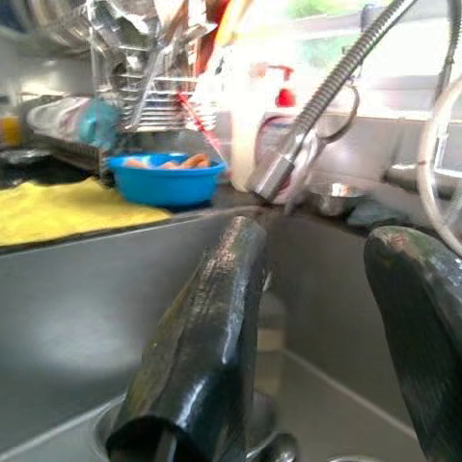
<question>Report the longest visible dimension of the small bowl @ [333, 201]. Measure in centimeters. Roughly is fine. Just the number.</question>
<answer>7</answer>
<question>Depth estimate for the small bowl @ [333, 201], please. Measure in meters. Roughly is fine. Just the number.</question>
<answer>0.54</answer>
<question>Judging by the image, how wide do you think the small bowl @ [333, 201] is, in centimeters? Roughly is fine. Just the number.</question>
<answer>5</answer>
